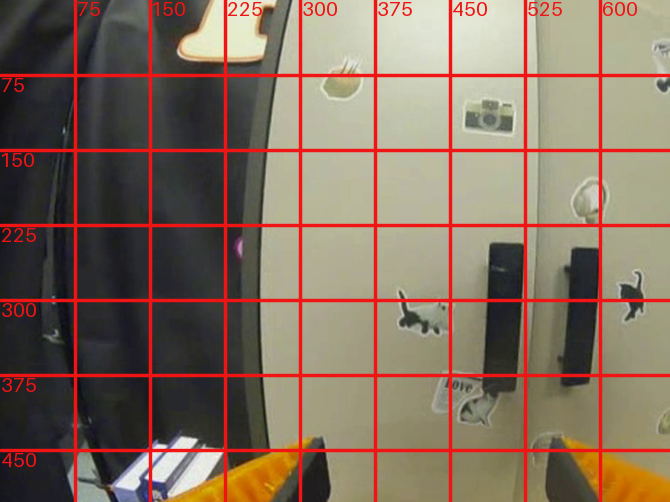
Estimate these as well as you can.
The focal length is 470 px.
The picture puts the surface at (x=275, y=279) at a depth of 40.4 cm.
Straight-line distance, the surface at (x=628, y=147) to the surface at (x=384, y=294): 30.0 cm.
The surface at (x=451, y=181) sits 39.7 cm from the camera.
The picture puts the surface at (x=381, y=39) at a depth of 40.0 cm.
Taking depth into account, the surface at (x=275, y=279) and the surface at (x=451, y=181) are 18.5 cm apart.
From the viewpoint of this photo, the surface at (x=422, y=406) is 40.4 cm away.
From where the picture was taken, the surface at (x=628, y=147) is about 38.7 cm away.
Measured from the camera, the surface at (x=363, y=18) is 40.1 cm away.
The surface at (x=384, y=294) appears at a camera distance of 40.2 cm.
